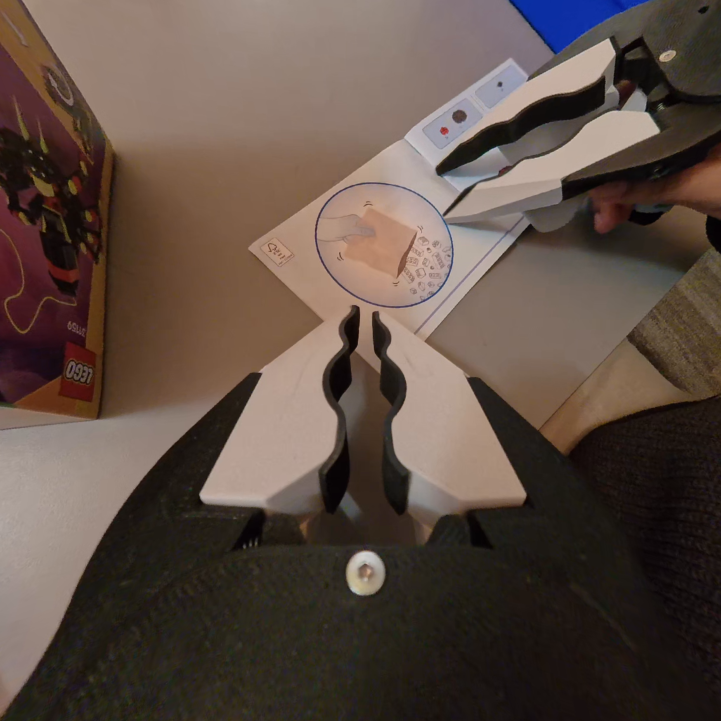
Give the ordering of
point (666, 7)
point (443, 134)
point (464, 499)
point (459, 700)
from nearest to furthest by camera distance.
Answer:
point (459, 700)
point (464, 499)
point (666, 7)
point (443, 134)

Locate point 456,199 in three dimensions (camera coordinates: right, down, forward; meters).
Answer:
(0.058, -0.097, 0.194)

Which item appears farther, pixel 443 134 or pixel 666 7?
pixel 443 134

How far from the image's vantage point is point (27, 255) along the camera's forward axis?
0.11 meters

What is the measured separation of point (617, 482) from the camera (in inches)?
7.71

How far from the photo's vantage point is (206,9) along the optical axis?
0.688ft

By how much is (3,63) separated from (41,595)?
175 millimetres

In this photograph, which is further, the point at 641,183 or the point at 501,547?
the point at 641,183

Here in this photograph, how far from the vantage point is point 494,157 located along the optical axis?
0.757ft

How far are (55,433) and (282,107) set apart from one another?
0.695 feet

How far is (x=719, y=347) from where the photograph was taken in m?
1.24

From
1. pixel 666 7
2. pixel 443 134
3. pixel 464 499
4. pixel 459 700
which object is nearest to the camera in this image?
pixel 459 700

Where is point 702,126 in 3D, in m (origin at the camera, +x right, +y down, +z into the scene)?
(0.143, -0.098, 0.130)

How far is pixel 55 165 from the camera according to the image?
0.400 ft

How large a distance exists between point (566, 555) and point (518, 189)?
0.17m

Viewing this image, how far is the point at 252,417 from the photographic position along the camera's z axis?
83mm

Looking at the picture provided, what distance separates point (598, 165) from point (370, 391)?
15.3cm

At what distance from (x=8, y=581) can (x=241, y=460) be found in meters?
0.12

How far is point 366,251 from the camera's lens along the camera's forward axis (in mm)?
191

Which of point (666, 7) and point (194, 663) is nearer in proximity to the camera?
point (194, 663)

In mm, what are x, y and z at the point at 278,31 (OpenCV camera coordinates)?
(-55, -225, 219)

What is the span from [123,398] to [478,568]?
15.3 centimetres

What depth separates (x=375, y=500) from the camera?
15.8 centimetres
